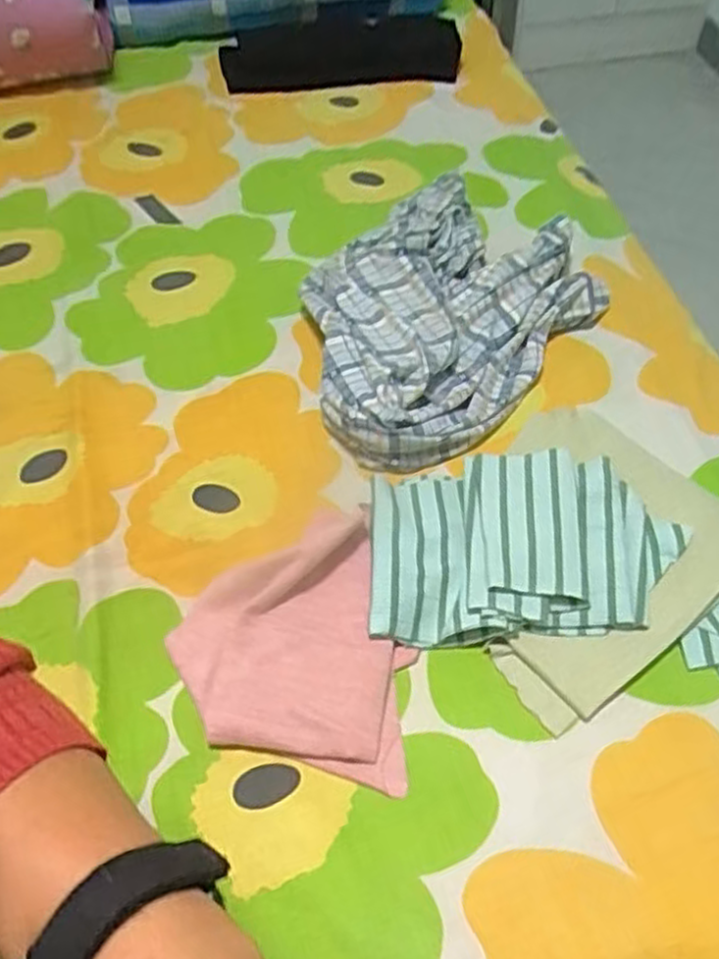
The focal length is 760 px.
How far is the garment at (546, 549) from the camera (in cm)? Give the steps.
Edges: (372, 561), (687, 533)
Physical size ≈ 29.4 cm
Size in the image = √((687 − 372)² + (561 − 533)²) = 316 px
Depth = focal length × physical size / size in the image = 760 × 29.4 / 316 = 70.7 cm
